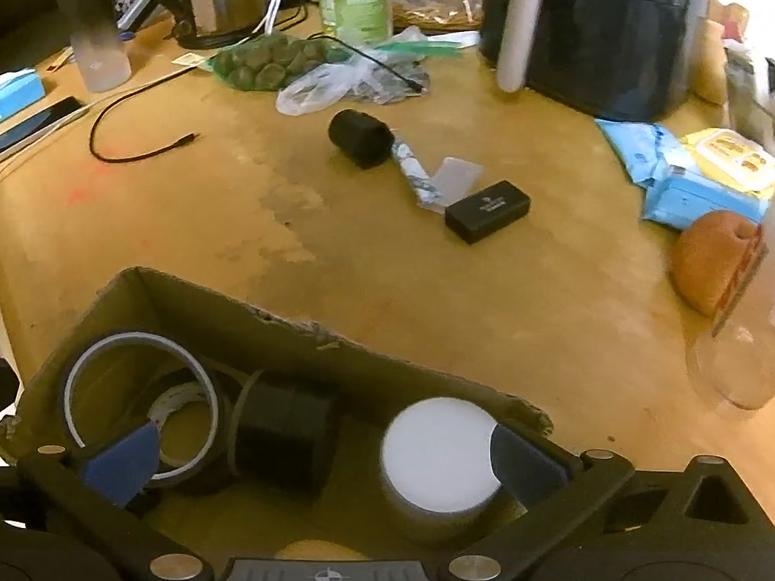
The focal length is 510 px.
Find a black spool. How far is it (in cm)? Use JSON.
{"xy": [284, 429], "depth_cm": 22.3}
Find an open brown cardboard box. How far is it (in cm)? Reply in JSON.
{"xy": [212, 304], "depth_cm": 26.0}
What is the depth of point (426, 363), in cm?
30.6
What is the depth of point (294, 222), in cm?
39.8
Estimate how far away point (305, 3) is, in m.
0.779
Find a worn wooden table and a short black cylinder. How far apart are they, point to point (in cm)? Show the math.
Worn wooden table: pixel (470, 290), depth ≈ 34.0 cm
Short black cylinder: pixel (360, 139), depth ≈ 41.1 cm
Difference in the image plane ≈ 14.7 cm
Depth difference = 41.1 - 34.0 = 7.1 cm
Distance = sqrt(difference in the image plane^2 + depth difference^2) = sqrt(14.7^2 + 7.1^2) = 16.3 cm
